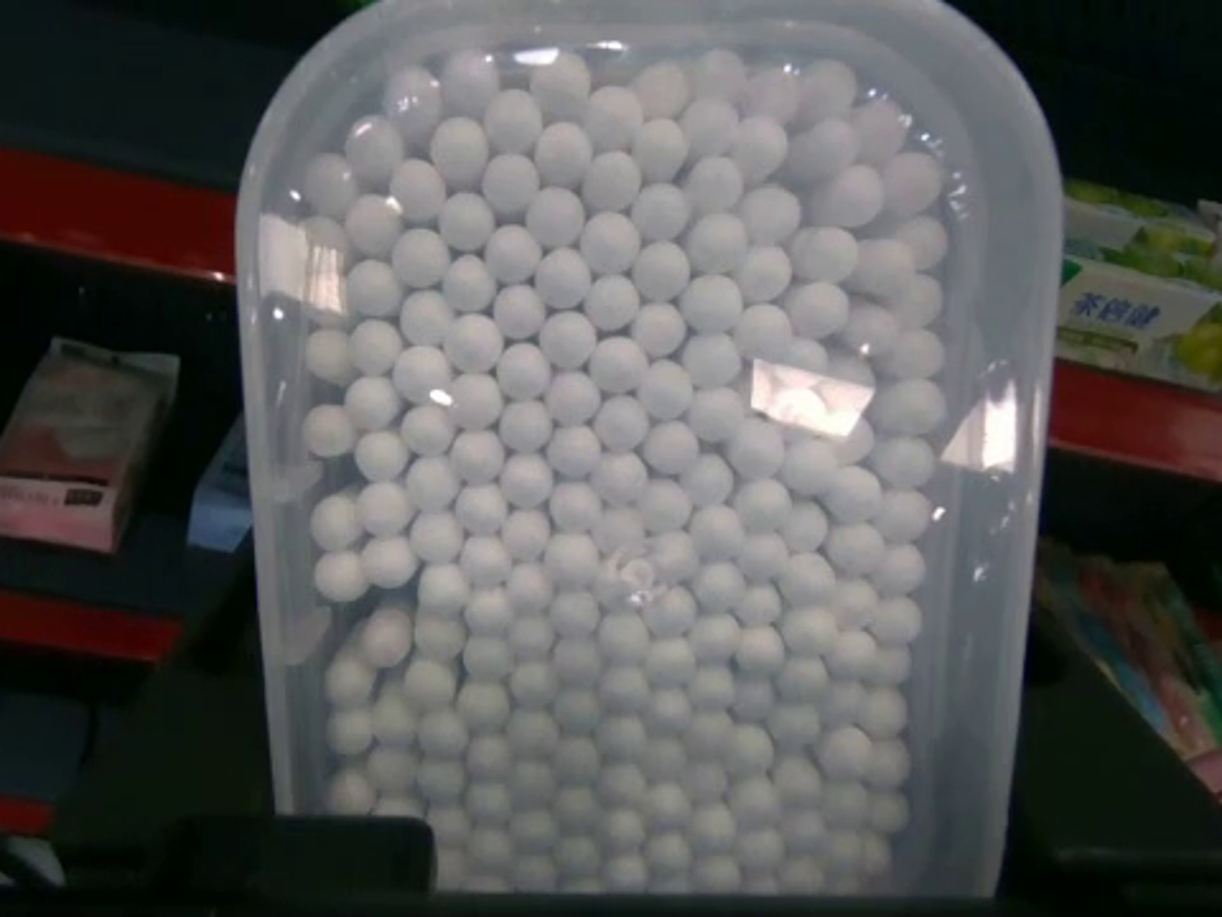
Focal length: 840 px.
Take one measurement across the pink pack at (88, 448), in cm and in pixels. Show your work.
True size ≈ 12.5 cm
Endpoints: (11, 418), (142, 469)
Apparent size = √((142 − 11)² + (469 − 418)²) = 141 px
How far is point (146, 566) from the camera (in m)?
0.681
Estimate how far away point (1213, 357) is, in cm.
39.1
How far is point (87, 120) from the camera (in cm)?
35.3
